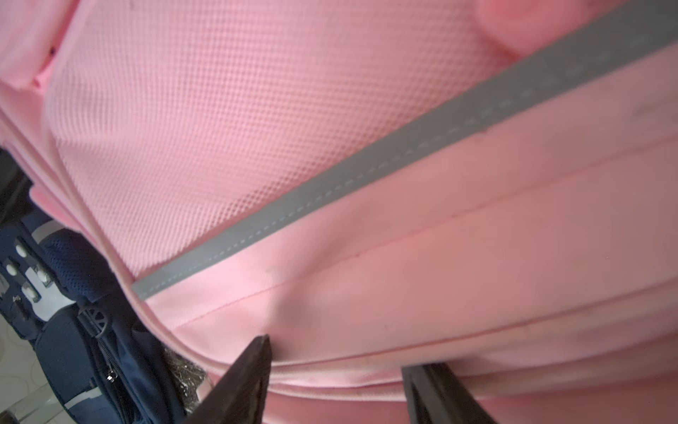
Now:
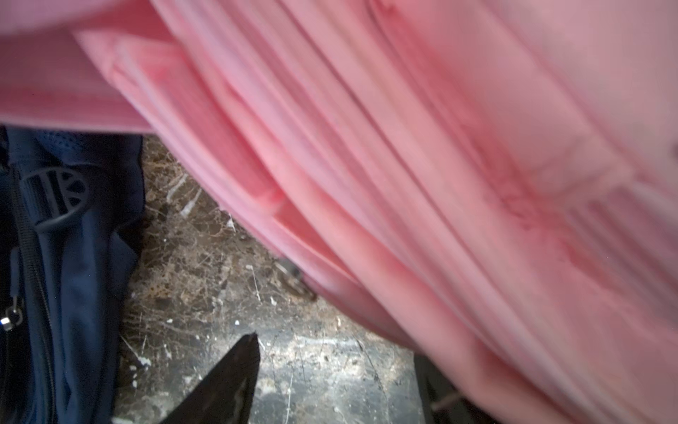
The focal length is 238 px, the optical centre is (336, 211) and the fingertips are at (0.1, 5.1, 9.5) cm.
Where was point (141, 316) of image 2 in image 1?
[173, 361]
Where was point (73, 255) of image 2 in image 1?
[120, 347]
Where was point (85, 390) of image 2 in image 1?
[154, 408]
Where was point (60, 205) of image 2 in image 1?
[97, 328]
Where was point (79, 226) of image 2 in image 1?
[113, 332]
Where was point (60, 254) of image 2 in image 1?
[113, 346]
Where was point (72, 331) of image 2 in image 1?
[134, 383]
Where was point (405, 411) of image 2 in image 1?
out of view
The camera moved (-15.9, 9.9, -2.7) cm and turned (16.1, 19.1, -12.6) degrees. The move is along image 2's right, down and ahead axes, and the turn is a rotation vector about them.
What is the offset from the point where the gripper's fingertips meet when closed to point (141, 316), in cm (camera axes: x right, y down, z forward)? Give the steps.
In image 1: (173, 361)
Lens distortion: small
With the camera's turn undone = (173, 361) rotated by (-16.1, -19.1, 12.6) degrees = (-166, 511)
Parallax in x = -166 − 141 = -307 px
Pixels from centre = -166 − 336 = -502 px
Depth = (focal length × move right − pixels from centre × move ahead) ÷ parallax = (238 × (-15.9) − (-502) × (-2.7)) ÷ (-307) = (-3784.2 − 1355.4) ÷ (-307) = -5139.6 ÷ (-307) = 16.7 cm
Right of the camera ≈ -13.8 cm
Down from the camera ≈ 6.9 cm
From the fingertips = (right, down, depth) − fingertips = (-13.8, 6.9, 16.7) − (0.1, 5.1, 9.5) = (-13.9, 1.8, 7.2) cm
Between the fingers? no
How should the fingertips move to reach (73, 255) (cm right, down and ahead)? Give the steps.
In image 1: (120, 347)
Lens distortion: small
With the camera's turn undone = (120, 347) rotated by (-16.1, -19.1, 12.6) degrees = (-315, 483)
Parallax in x = -315 − 73 = -388 px
Pixels from centre = -315 − 336 = -651 px
Depth = (focal length × move right − pixels from centre × move ahead) ÷ parallax = (238 × (-15.9) − (-651) × (-2.7)) ÷ (-388) = (-3784.2 − 1757.7) ÷ (-388) = -5541.9 ÷ (-388) = 14.3 cm
Right of the camera ≈ -15.9 cm
Down from the camera ≈ 2.5 cm
From the fingertips = (right, down, depth) − fingertips = (-15.9, 2.5, 14.3) − (0.1, 5.1, 9.5) = (-16.0, -2.6, 4.8) cm
Between the fingers? no
